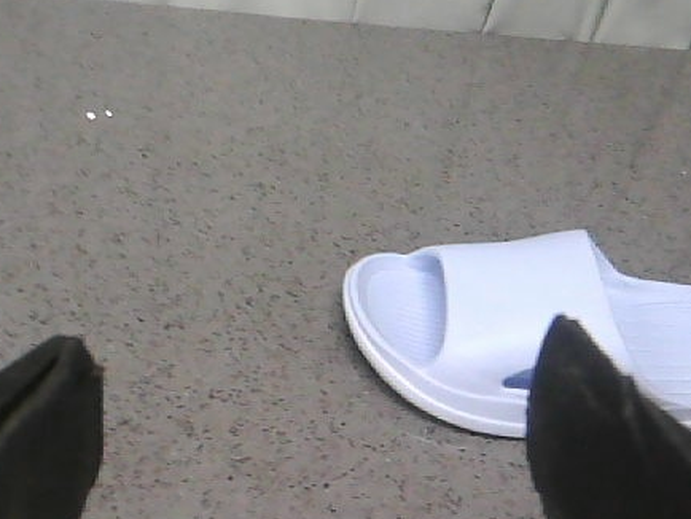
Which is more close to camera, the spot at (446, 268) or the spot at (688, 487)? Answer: the spot at (688, 487)
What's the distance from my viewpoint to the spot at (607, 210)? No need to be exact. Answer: ~52cm
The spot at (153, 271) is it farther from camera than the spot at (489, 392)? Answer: yes
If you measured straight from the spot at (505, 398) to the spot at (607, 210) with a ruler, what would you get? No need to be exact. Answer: ~21cm
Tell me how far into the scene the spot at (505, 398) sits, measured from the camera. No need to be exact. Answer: ~36cm
